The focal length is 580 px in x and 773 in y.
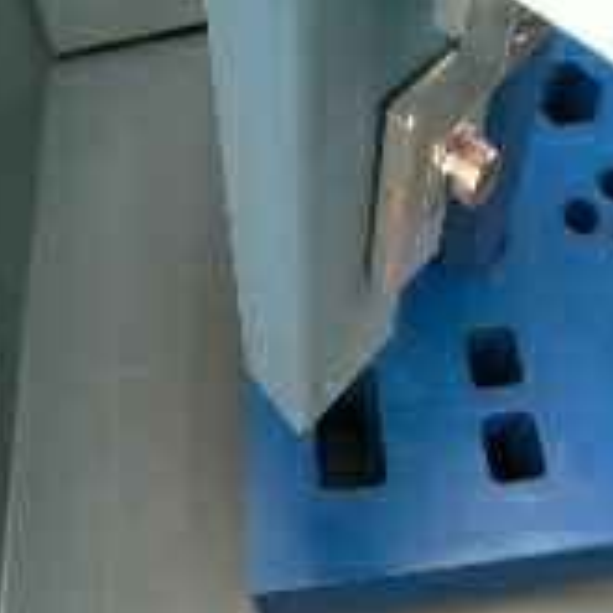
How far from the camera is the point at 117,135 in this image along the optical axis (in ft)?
1.322

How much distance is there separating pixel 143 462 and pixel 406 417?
0.140 metres

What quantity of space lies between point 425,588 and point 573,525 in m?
0.062

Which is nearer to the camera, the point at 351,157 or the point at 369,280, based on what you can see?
the point at 351,157

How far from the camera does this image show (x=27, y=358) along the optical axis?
33.2cm

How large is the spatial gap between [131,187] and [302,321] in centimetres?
27.7

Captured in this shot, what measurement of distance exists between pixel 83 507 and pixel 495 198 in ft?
0.745

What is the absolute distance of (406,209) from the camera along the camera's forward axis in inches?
4.96

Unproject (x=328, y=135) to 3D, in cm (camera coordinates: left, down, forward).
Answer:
(-0.4, -2.4, 11.0)

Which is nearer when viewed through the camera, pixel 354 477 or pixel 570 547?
pixel 570 547

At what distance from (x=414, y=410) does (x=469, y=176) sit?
142 mm

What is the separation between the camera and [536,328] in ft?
0.861

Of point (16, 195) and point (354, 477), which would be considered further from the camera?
point (16, 195)

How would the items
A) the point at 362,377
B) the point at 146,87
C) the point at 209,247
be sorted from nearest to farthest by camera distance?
1. the point at 362,377
2. the point at 209,247
3. the point at 146,87

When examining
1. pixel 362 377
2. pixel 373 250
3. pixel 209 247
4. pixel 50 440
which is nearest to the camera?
pixel 373 250

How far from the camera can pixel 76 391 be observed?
32.1 centimetres

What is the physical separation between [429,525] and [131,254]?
222 millimetres

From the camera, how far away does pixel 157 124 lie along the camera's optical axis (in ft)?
1.330

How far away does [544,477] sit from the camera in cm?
23.3

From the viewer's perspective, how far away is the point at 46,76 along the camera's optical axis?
16.95 inches

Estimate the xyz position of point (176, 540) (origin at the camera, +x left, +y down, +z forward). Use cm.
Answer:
(6.3, 8.6, 28.3)

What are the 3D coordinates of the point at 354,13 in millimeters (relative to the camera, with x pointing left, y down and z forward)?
(-8, -37, 99)

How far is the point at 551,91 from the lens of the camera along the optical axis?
13.78 inches
